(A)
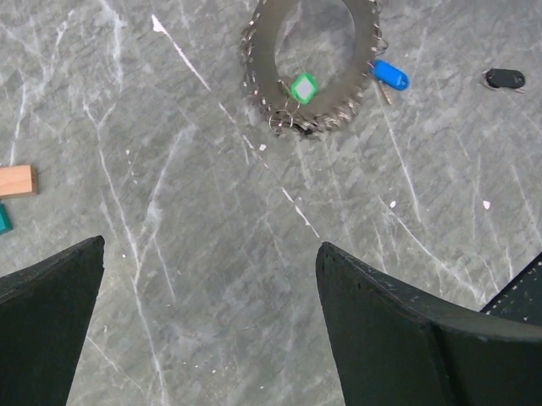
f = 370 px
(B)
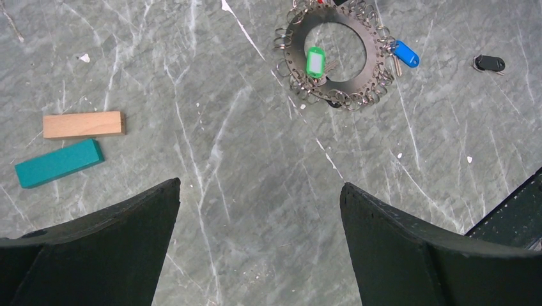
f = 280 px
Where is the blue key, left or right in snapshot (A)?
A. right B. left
A
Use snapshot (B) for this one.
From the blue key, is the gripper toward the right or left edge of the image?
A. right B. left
B
